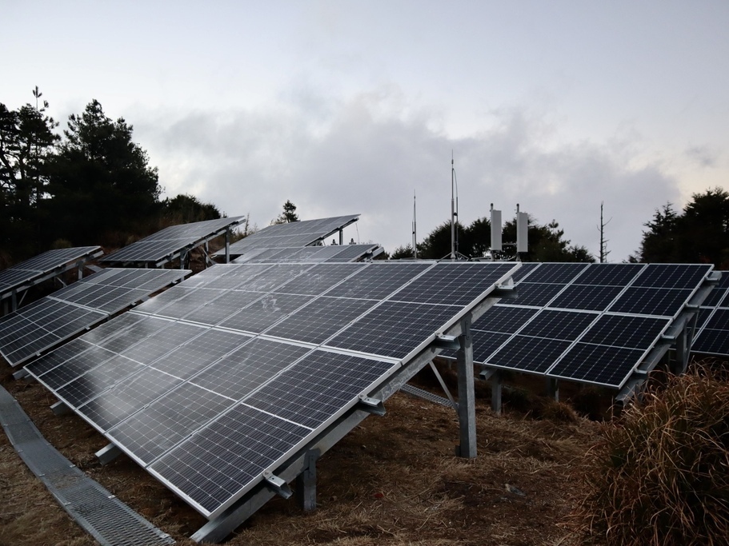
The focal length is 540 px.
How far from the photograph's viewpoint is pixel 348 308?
933cm

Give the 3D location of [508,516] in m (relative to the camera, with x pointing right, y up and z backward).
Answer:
(1.70, -2.87, -6.42)

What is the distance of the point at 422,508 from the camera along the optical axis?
261 inches

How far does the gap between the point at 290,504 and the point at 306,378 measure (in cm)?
161

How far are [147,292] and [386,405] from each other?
9.00 m

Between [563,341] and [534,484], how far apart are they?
6.28 metres

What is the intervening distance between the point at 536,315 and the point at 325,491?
937cm

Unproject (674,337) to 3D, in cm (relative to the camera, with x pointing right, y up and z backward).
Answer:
(682, -143, -1203)

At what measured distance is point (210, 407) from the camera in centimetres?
775

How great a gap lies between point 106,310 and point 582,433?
13.2 meters

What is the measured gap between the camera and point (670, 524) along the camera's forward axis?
4599 millimetres

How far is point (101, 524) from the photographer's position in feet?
21.3

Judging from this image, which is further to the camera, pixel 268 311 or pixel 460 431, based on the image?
pixel 268 311

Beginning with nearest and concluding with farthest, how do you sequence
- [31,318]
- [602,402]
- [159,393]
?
[159,393] → [602,402] → [31,318]

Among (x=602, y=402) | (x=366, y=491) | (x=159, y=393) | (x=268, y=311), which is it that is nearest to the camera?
(x=366, y=491)

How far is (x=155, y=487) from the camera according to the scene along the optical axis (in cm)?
784

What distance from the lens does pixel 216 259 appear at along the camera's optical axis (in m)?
31.8

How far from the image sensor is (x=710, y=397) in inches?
195

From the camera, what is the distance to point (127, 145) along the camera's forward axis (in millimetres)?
37825

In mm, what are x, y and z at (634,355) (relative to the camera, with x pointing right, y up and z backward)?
(5792, -1768, -11684)

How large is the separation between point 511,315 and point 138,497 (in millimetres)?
10948

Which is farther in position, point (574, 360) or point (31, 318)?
point (31, 318)

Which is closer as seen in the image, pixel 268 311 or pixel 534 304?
pixel 268 311
